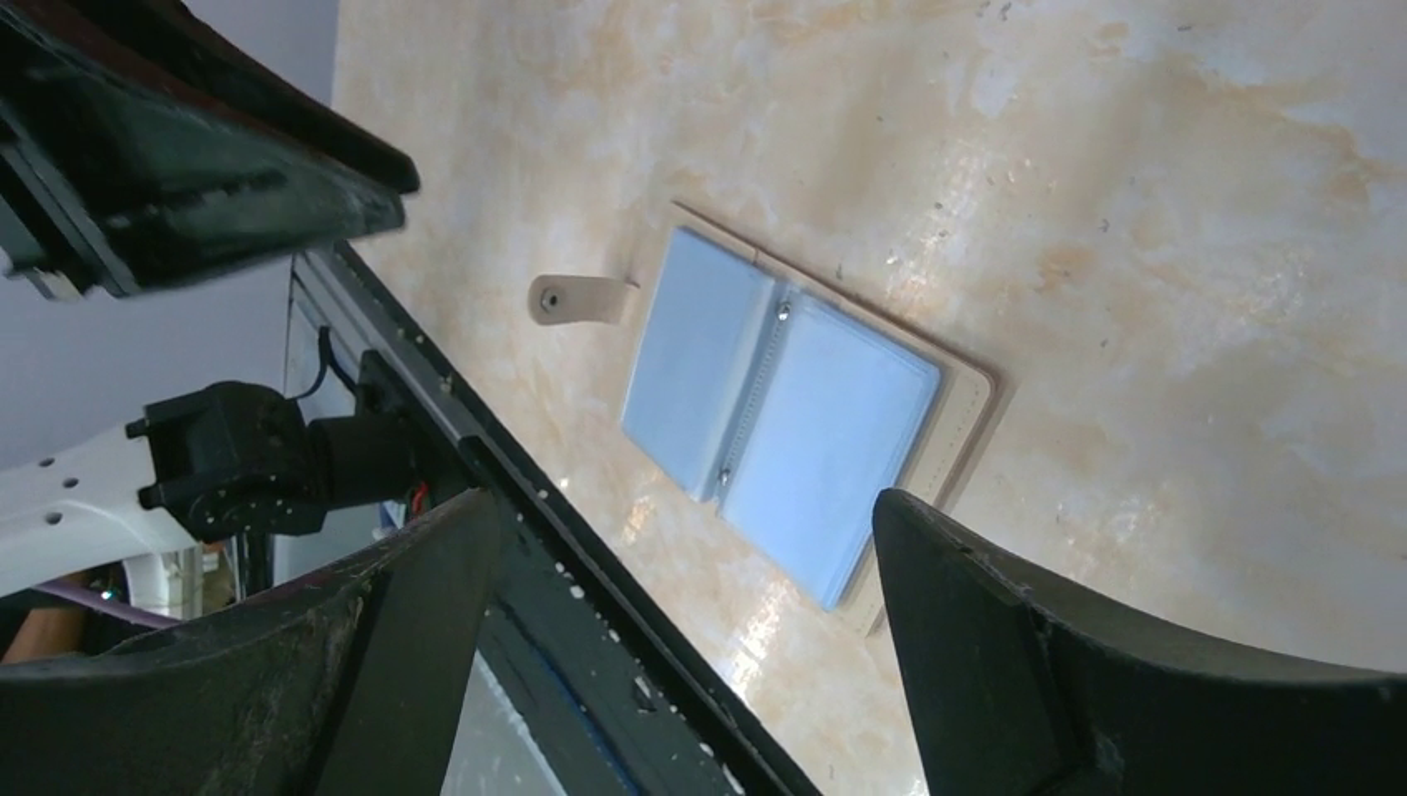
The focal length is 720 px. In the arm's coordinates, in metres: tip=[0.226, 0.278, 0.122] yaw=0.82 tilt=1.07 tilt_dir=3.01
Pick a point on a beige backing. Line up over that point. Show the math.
Beige backing: at (966, 398)
Going straight down, the gripper lands at: (933, 453)
Offset right in the picture ≈ 0.010 m
Offset up in the picture ≈ 0.017 m
Picture right, in the arm's axes = (cos(yaw), sin(yaw)) = (cos(0.82), sin(0.82)) = (0.682, 0.731)
Picture up, in the arm's axes = (-sin(yaw), cos(yaw)) = (-0.731, 0.682)
Move = offset right * picture right + offset up * picture up = 0.010 * (0.682, 0.731) + 0.017 * (-0.731, 0.682) = (-0.006, 0.019) m
Target = tip + move = (0.226, 0.278) + (-0.006, 0.019) = (0.220, 0.297) m
Distance to move = sqrt((-0.006)^2 + 0.019^2) = 0.01992 m
Lined up before the move (within 0.02 m)? 0.01992 < 0.02, so yes
